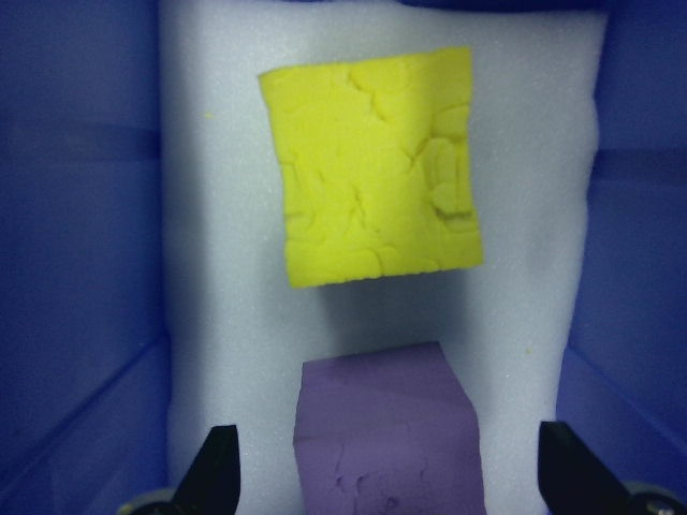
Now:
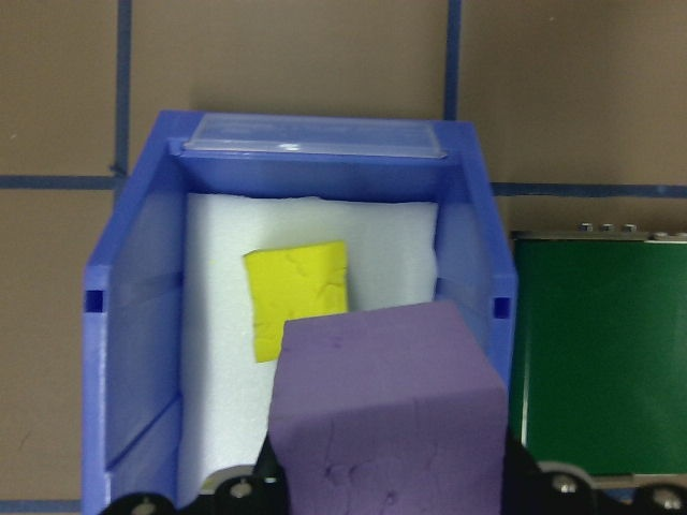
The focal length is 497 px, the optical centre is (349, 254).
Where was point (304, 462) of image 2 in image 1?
moved
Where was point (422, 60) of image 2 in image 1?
out of view
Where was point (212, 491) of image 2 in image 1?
on the gripper
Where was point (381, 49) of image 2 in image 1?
out of view
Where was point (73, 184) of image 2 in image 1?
out of view
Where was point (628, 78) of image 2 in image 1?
out of view
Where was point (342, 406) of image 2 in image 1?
moved
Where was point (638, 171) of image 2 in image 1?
out of view
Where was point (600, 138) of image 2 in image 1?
out of view
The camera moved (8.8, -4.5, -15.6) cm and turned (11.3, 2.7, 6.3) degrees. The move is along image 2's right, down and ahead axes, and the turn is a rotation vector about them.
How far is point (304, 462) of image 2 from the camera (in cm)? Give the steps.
Match in image 1: it moved, so can't triangulate
Estimated depth ≈ 11.9 cm
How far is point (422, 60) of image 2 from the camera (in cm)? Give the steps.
Match in image 1: out of view, so can't triangulate
Estimated depth ≈ 36.5 cm
